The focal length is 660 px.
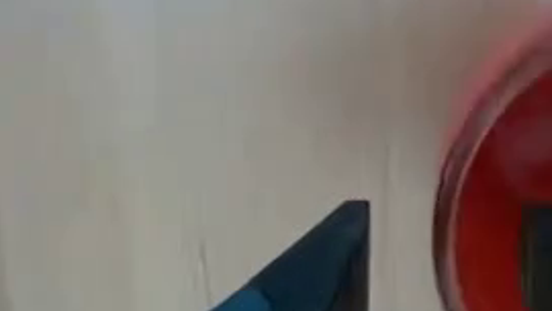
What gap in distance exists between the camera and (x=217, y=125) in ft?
0.737

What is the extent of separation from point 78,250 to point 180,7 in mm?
94

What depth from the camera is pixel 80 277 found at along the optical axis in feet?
0.820

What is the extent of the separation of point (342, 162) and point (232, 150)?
0.037 m

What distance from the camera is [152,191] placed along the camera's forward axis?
23.6 cm

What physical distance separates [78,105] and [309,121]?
0.078 metres

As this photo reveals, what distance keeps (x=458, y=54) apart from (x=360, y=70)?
0.032 metres

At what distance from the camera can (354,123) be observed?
0.214 m

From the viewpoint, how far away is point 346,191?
22.1 cm

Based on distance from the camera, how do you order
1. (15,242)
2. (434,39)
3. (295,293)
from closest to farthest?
(295,293) < (434,39) < (15,242)

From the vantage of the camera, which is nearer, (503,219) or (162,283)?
(503,219)

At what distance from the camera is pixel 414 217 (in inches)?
8.58

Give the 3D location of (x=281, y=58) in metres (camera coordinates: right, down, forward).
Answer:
(0.002, -0.031, 0.214)

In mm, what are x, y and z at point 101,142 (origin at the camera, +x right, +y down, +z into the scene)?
(-58, -5, 235)

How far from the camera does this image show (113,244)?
0.244 meters

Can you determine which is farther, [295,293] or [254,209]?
[254,209]

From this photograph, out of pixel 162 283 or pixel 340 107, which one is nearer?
pixel 340 107

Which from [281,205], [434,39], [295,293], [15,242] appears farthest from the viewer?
[15,242]

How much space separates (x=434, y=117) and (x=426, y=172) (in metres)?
0.019

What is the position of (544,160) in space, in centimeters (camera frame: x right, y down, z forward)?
(8.6, 0.2, 20.1)

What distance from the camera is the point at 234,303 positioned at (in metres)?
0.072

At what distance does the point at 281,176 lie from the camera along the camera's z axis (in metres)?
0.224

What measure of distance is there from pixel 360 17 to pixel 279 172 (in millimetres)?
58
